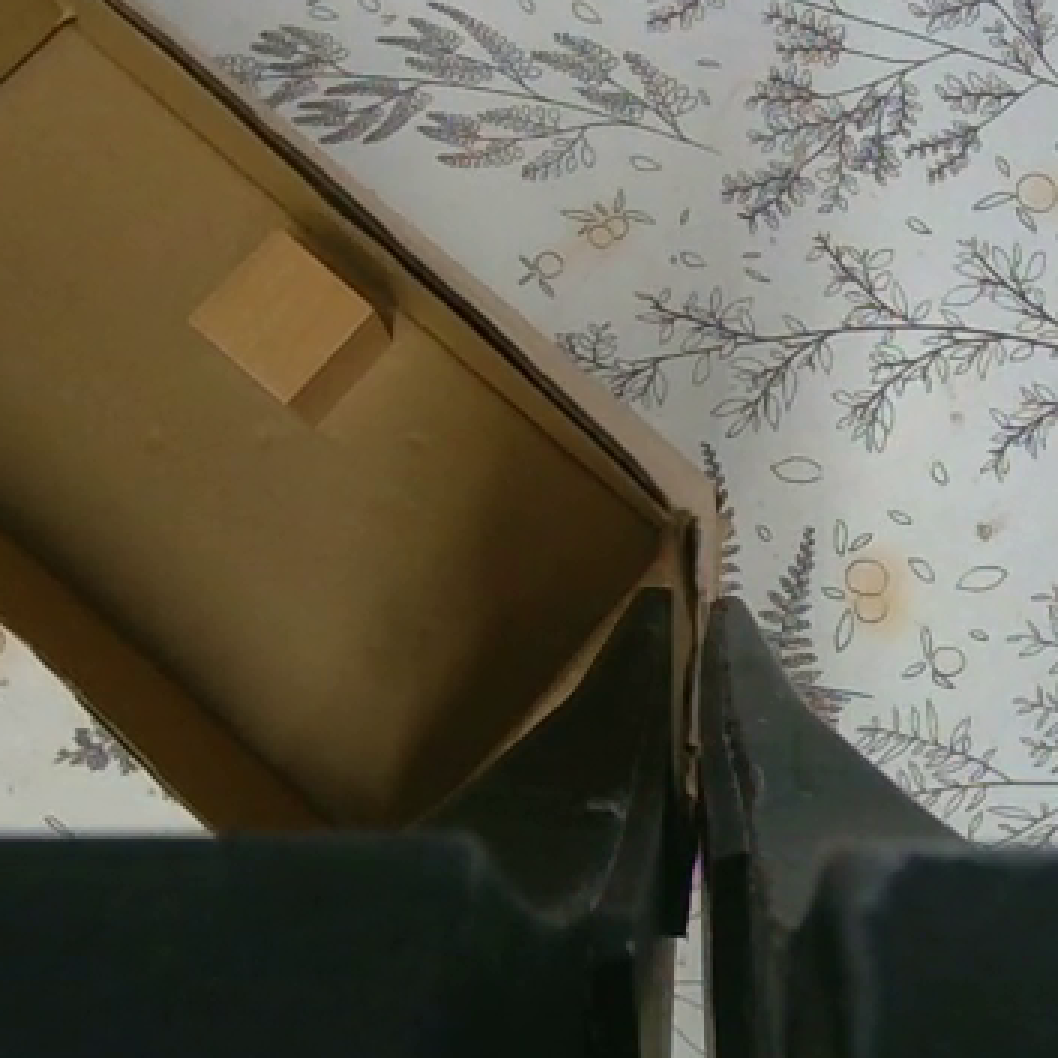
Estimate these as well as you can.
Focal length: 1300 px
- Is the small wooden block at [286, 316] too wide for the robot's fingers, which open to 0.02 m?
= Yep
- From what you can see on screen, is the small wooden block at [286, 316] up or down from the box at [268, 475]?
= up
